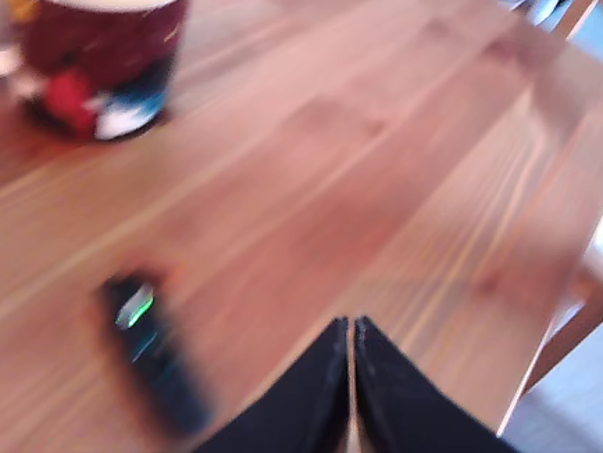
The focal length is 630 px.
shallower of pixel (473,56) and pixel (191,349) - pixel (191,349)
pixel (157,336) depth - 25.6 centimetres
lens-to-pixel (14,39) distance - 28.3 centimetres
